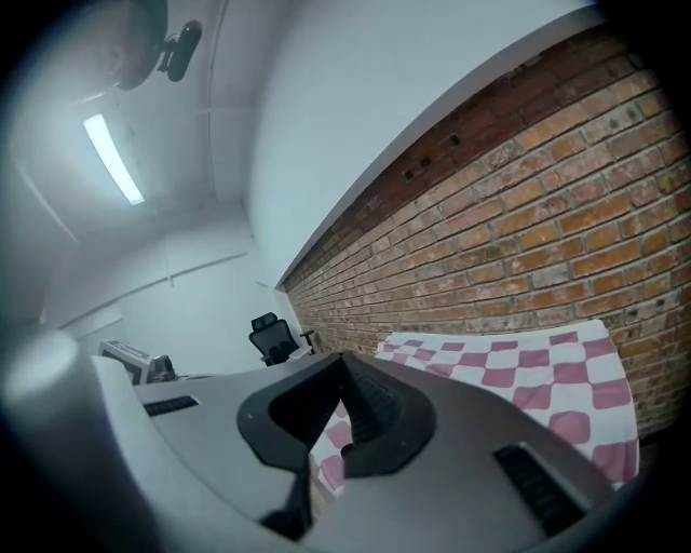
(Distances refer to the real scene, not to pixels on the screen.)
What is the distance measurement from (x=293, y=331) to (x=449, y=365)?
7.651 feet

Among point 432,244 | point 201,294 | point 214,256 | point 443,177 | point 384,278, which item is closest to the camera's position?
point 443,177

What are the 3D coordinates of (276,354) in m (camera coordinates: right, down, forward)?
(-0.824, 0.954, 1.759)

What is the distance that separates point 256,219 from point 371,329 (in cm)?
200.6

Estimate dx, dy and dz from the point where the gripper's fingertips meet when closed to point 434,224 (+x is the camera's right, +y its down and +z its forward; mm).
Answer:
(308, -226, 396)

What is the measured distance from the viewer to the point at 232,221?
2310 mm

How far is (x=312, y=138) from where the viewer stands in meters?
0.623

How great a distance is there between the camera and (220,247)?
2161 mm

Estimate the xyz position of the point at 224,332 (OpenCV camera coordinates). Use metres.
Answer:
(-1.753, 0.822, 1.965)

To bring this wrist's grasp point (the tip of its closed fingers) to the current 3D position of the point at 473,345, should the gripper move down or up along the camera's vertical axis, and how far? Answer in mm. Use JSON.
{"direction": "down", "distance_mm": 182}

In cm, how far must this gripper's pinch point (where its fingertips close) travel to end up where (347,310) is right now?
104.7

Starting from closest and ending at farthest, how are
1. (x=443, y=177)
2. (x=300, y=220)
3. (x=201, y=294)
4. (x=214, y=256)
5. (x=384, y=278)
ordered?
(x=443, y=177) → (x=384, y=278) → (x=300, y=220) → (x=201, y=294) → (x=214, y=256)

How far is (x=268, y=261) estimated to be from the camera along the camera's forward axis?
2.081 metres

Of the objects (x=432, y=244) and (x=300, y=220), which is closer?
(x=432, y=244)

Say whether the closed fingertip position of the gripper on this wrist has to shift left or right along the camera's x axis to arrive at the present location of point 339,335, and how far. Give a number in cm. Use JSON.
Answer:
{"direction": "left", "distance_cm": 4.8}

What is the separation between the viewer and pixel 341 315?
1230mm

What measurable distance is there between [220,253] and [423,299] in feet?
9.011

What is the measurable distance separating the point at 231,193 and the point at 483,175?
10.286 ft

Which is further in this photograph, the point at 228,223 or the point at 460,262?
the point at 228,223

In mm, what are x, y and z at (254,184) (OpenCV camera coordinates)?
(-1075, -1069, 1628)

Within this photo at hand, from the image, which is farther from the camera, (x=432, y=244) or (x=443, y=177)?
(x=432, y=244)

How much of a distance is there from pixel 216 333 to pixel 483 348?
2.804m

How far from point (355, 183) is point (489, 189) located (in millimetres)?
432

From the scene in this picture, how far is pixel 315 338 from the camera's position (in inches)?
77.80

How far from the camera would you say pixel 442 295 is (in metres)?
0.556

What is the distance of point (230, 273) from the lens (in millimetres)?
2174

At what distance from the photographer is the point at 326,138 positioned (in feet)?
1.832
